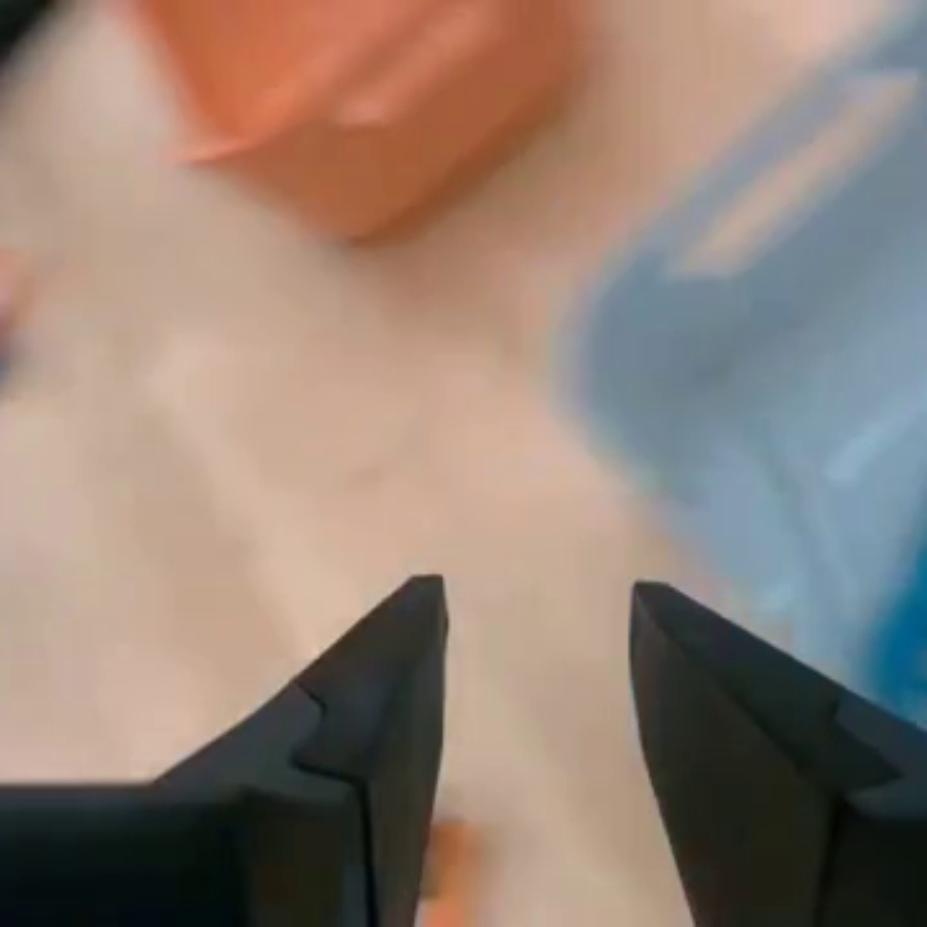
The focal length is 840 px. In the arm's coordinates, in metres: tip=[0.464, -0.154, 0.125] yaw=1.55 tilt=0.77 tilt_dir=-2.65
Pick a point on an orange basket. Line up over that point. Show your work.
Orange basket: pixel (356, 101)
Where the gripper would land: (716, 666)
Error right in the picture ≈ -0.070 m
Error up in the picture ≈ 0.147 m
Picture right, in the arm's axes = (cos(yaw), sin(yaw)) = (cos(1.55), sin(1.55)) = (0.021, 1.000)
Picture up, in the arm's axes = (-sin(yaw), cos(yaw)) = (-1.000, 0.021)
Move = error right × picture right + error up × picture up = -0.070 × (0.021, 1.000) + 0.147 × (-1.000, 0.021) = (-0.148, -0.067) m
Target = tip + move = (0.464, -0.154) + (-0.148, -0.067) = (0.316, -0.221) m
Length of the move = √((-0.148)² + (-0.067)²) = 0.162 m
Lined up before moving (within 0.02 m)? 0.162 ≥ 0.02, so no
